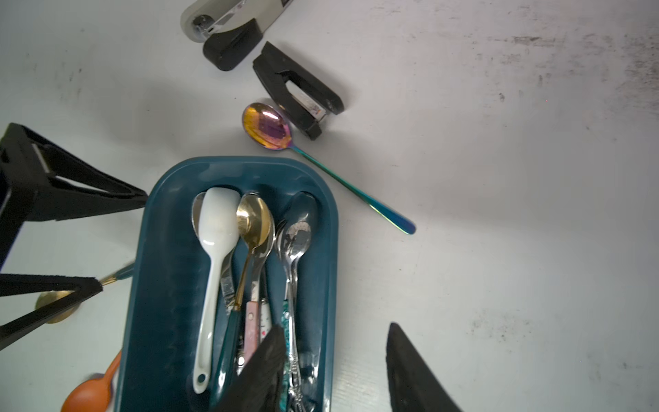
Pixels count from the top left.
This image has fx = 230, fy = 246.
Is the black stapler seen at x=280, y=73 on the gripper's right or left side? Easy: left.
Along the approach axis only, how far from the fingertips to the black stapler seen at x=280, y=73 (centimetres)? Close to 20.5 cm.
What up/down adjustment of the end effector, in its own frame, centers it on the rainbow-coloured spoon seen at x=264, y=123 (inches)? Move the gripper 2.0 in up.
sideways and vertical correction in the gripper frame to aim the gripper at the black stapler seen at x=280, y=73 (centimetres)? It's 5.2 cm to the left and 9.5 cm up.
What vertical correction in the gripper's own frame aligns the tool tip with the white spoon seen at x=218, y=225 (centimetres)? The gripper's vertical error to the white spoon seen at x=218, y=225, expressed in its own frame, is 2.9 cm down.
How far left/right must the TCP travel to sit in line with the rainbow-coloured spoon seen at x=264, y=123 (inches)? 2.7 in to the left, approximately.
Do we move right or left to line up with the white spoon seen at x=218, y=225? My answer: left.
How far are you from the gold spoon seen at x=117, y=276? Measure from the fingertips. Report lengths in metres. I'd put it at 0.284 m.
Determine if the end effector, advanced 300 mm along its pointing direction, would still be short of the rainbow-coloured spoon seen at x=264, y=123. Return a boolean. False
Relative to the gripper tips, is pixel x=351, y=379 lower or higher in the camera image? Pixel x=351, y=379 is lower in the camera image.
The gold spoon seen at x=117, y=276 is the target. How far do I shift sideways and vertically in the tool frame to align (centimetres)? To center the gold spoon seen at x=117, y=276 on the tool axis, the gripper moves 23.5 cm to the left and 9.2 cm down.
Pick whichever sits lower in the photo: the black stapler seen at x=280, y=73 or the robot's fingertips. In the photo, the robot's fingertips appear lower than the black stapler seen at x=280, y=73.
